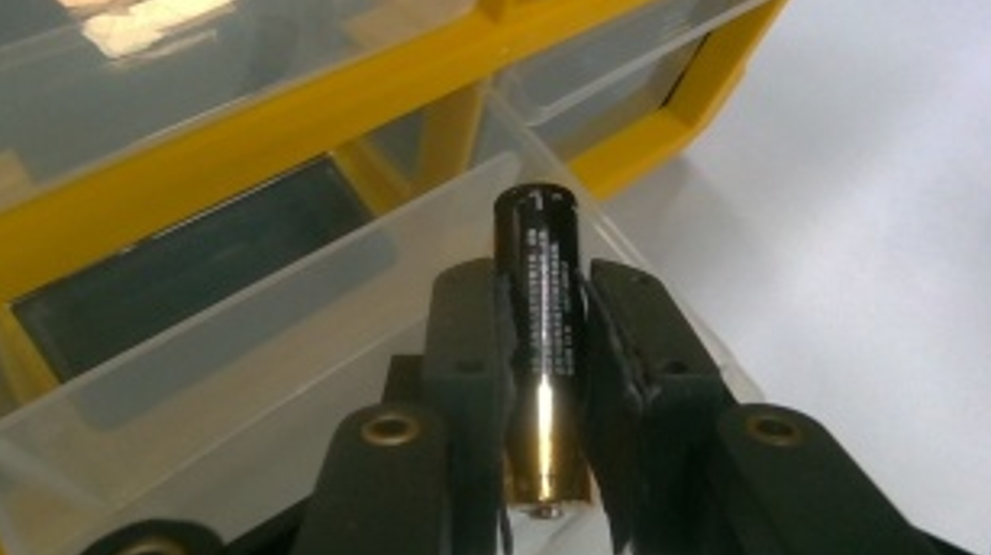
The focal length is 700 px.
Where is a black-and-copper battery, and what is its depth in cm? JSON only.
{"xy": [534, 208], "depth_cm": 11.1}
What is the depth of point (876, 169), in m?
0.324
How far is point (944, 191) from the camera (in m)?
0.326
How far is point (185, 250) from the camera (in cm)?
23.3
